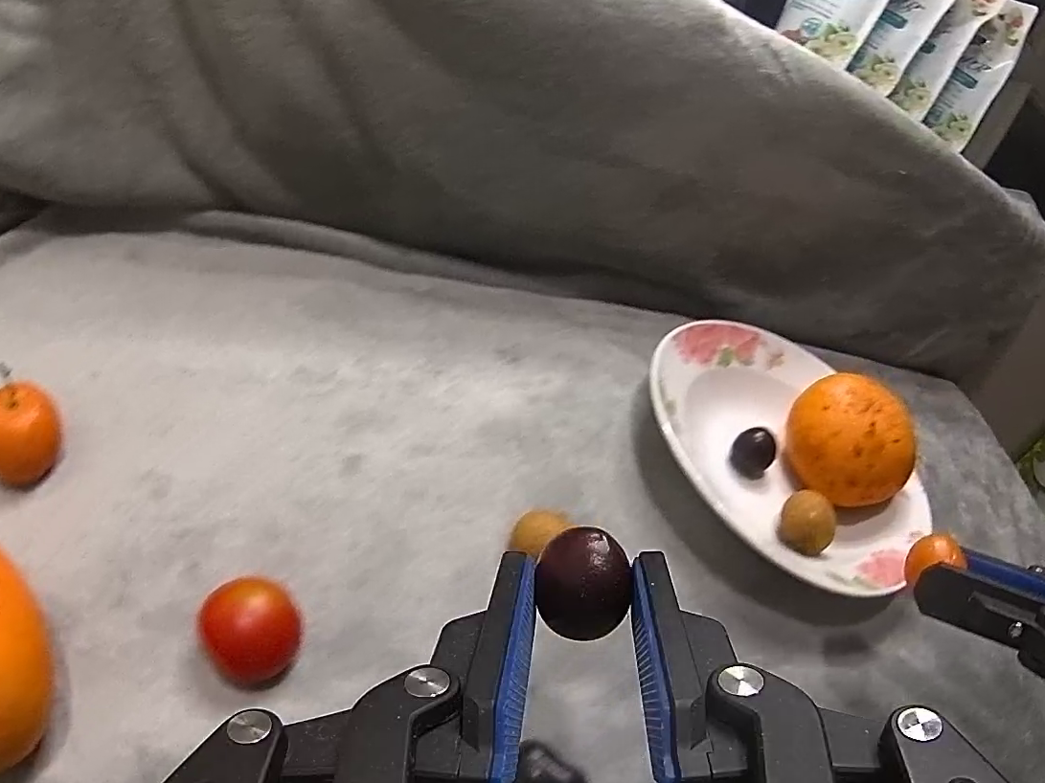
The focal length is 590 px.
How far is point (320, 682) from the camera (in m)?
0.155
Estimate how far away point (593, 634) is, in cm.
12.1
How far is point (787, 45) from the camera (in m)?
0.274
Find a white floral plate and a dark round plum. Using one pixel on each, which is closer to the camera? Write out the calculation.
White floral plate: at (719, 380), depth: about 32.4 cm
Dark round plum: at (581, 570), depth: about 11.8 cm
Depths: 11.8 < 32.4
Closer to the camera: dark round plum
